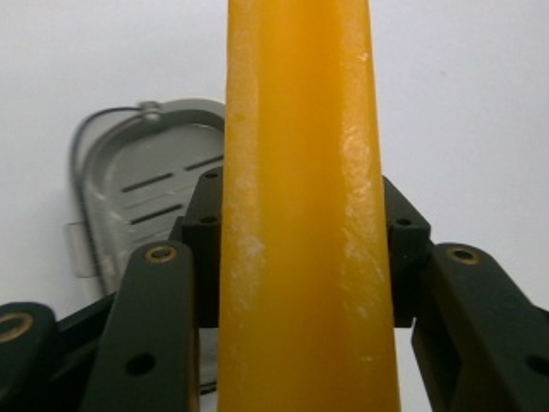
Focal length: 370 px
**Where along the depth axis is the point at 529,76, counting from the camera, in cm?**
about 32.9 cm

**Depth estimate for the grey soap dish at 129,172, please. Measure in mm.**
about 174 mm

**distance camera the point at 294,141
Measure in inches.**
about 3.0 in

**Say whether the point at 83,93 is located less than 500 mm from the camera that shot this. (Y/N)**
Y

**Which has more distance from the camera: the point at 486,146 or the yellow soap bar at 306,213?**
the point at 486,146

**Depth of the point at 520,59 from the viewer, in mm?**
about 334 mm

